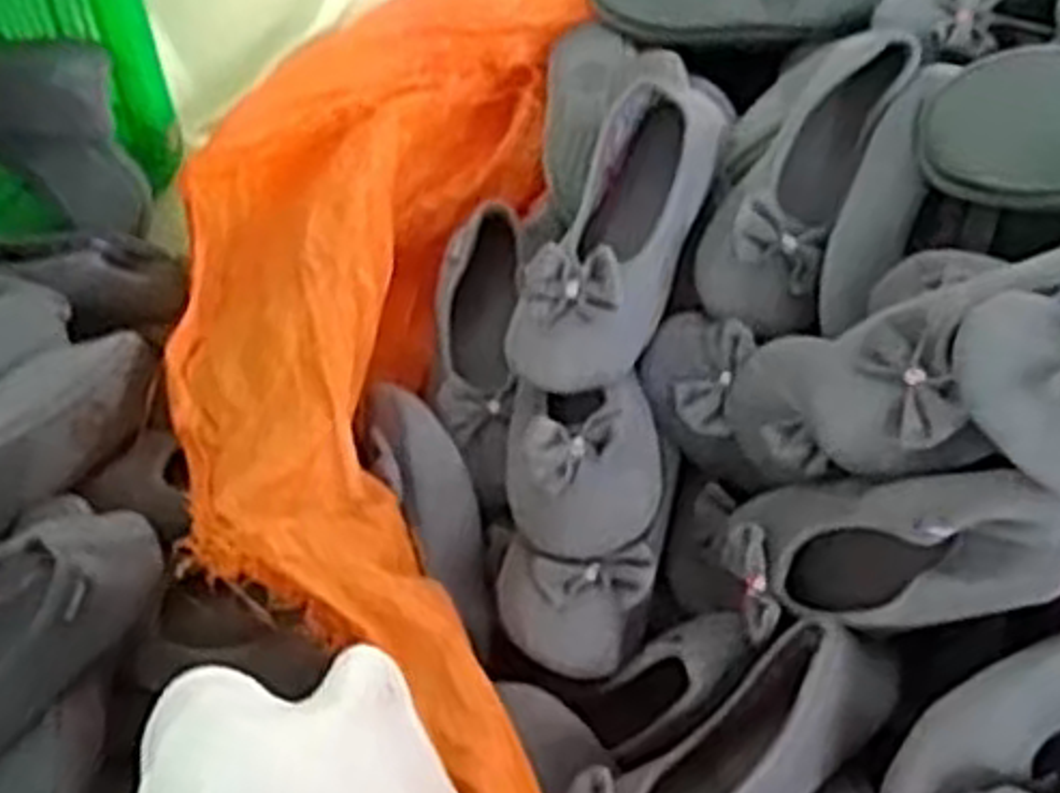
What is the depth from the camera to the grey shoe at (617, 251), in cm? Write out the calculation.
Edges: (699, 79), (543, 392)
True size across the view ≈ 23.1 cm
Apparent size = √((699 - 543)² + (392 - 79)²) = 350 px
Focal length ≈ 1320 px
Distance from the camera = focal length × true size / apparent size = 1320 × 23.1 / 350 = 87.1 cm
